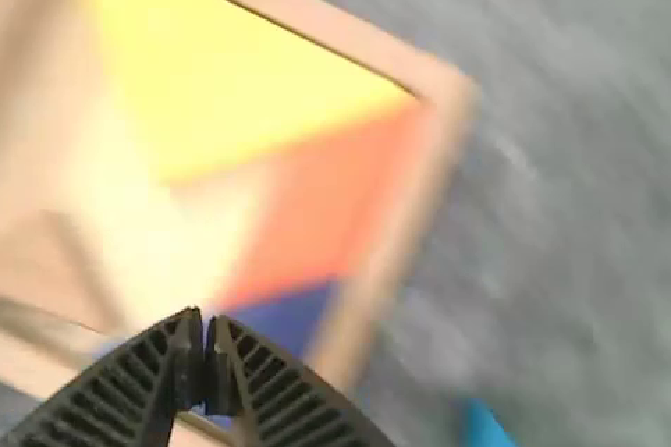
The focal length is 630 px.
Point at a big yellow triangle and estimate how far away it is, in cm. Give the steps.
Position in the image: (219, 85)
Edges: (152, 171), (234, 4)
Size in pixels = sqrt((234 - 152)**2 + (171 - 4)**2) = 186 px
Real size ~ 4.8 cm
Distance = focal length * real size / size in pixels = 630 * 4.8 / 186 = 16.3 cm
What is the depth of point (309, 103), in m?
0.160
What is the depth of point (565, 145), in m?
0.172
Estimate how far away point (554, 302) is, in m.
0.170
